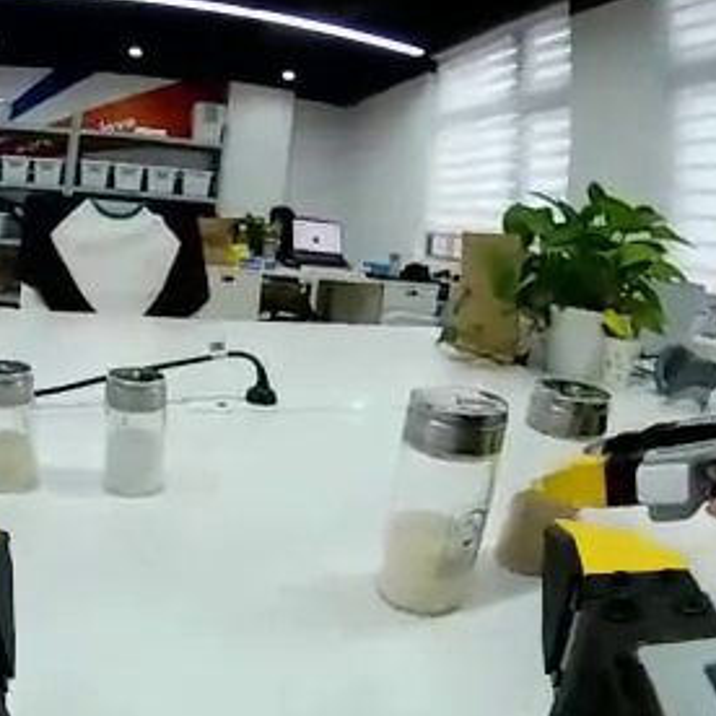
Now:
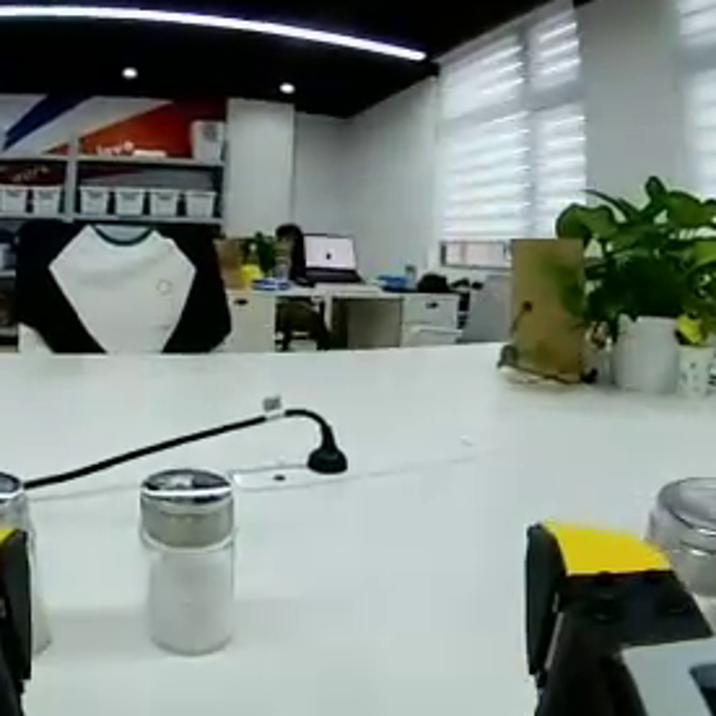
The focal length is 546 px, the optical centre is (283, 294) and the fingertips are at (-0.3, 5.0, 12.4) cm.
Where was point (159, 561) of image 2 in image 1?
[115, 431]
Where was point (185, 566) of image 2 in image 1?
[134, 432]
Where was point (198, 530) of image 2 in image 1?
[142, 400]
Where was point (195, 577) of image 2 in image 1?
[141, 439]
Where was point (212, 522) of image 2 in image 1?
[152, 397]
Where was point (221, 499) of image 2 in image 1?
[160, 382]
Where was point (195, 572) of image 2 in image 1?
[141, 436]
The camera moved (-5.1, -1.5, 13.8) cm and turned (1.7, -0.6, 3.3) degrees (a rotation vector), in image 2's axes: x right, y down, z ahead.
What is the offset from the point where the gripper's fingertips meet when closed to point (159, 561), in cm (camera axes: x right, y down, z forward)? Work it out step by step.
Same point in image 1: (115, 431)
Lens distortion: too large to triangulate
Depth ≈ 22.3 cm
Right of the camera ≈ -5.7 cm
Down from the camera ≈ 12.2 cm
From the fingertips = (right, down, depth) - fingertips = (-5.7, 12.2, 22.3) - (-0.3, 5.0, 12.4) = (-5.4, 7.2, 9.9) cm
Between the fingers? no
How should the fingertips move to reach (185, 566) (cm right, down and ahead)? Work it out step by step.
Same point in image 1: (134, 432)
Lens distortion: too large to triangulate
Depth ≈ 22.1 cm
Right of the camera ≈ -4.4 cm
Down from the camera ≈ 12.2 cm
From the fingertips = (right, down, depth) - fingertips = (-4.4, 12.2, 22.1) - (-0.3, 5.0, 12.4) = (-4.1, 7.2, 9.7) cm
Between the fingers? no
